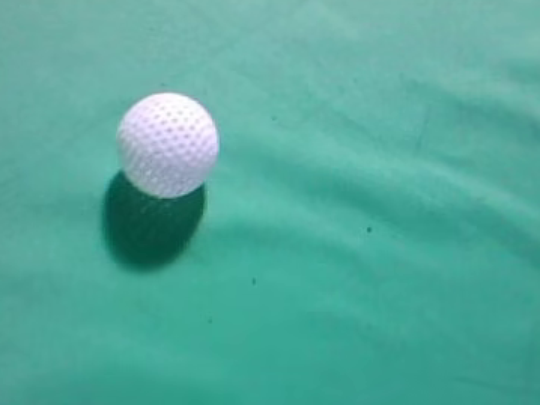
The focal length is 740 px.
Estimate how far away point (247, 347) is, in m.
0.291
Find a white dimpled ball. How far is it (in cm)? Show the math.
Pixel: (167, 133)
Endpoints: (168, 94), (168, 197)
Size in pixels = 197 - 94 = 103 px
Physical size ~ 3.8 cm
Depth = focal length * physical size / size in pixels = 740 * 3.8 / 103 = 27.3 cm
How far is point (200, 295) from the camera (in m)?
0.296
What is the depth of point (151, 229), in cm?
30.3
